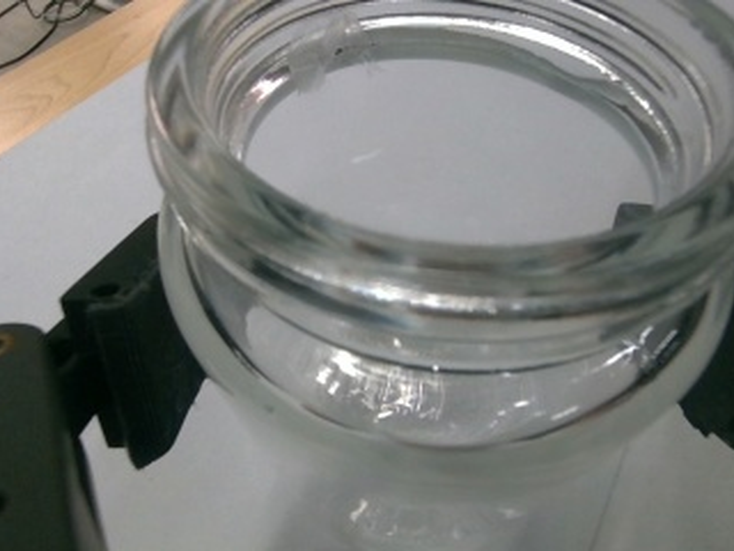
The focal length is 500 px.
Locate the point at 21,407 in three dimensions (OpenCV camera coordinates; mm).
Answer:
(-41, 16, 60)

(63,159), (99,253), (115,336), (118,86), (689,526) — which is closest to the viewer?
(115,336)

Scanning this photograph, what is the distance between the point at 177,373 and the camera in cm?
8.5

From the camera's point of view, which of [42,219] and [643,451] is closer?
[643,451]

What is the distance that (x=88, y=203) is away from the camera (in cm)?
22.7

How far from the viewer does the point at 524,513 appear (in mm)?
144

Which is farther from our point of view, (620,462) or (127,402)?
(620,462)

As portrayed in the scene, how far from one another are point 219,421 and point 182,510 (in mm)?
28

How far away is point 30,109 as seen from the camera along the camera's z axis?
29.9 centimetres

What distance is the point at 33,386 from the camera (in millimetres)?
63

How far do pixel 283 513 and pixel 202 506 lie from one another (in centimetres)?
2.5

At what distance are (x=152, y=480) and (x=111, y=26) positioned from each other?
1.031 ft

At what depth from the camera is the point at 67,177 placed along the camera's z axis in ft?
0.776

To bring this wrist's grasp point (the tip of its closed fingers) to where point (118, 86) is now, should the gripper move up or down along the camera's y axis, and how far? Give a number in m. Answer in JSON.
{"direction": "up", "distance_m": 0.098}

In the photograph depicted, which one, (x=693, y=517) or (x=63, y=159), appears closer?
(x=693, y=517)

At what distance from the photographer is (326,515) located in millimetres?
146

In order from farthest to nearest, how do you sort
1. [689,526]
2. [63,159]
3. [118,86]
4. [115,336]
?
[118,86]
[63,159]
[689,526]
[115,336]

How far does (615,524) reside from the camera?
0.142m

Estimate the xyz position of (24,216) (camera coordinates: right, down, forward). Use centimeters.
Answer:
(-15.0, -2.6, 22.4)

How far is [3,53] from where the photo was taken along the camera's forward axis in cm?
112.9

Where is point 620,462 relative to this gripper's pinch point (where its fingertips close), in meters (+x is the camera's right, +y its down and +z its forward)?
(0.070, 0.063, 0.044)

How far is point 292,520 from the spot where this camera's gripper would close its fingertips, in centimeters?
9.3

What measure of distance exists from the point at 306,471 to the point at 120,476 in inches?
2.31

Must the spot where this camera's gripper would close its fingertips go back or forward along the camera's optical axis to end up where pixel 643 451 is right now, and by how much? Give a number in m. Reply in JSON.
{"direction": "forward", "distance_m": 0.046}

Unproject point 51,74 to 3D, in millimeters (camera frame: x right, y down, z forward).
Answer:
(-196, -125, 317)

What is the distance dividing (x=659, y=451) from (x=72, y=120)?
0.297m

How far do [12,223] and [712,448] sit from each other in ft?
0.930
